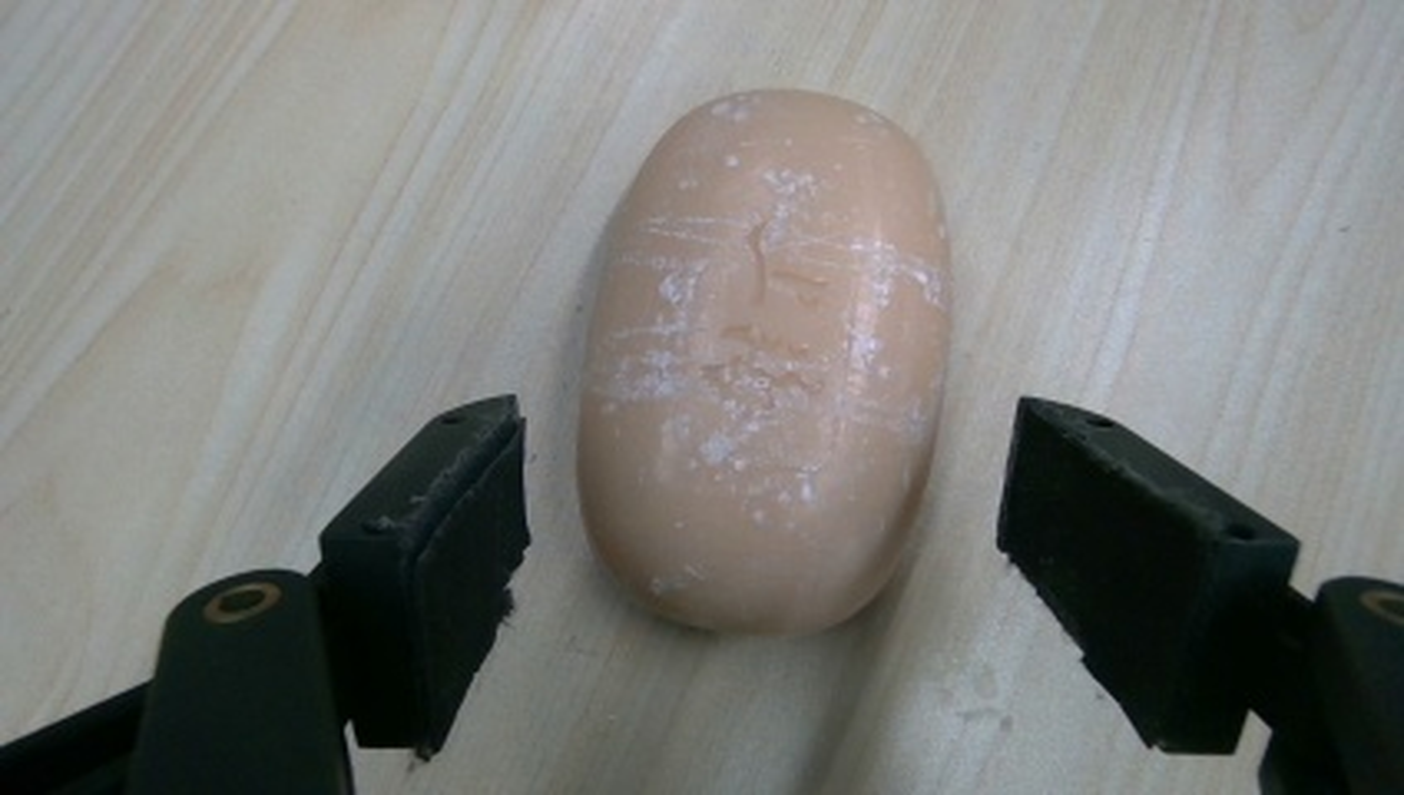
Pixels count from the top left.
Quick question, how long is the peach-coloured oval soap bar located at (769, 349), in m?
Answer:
0.091 meters
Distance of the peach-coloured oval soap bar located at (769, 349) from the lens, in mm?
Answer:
109 millimeters
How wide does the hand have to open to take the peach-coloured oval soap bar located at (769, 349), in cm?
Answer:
5.6 centimeters
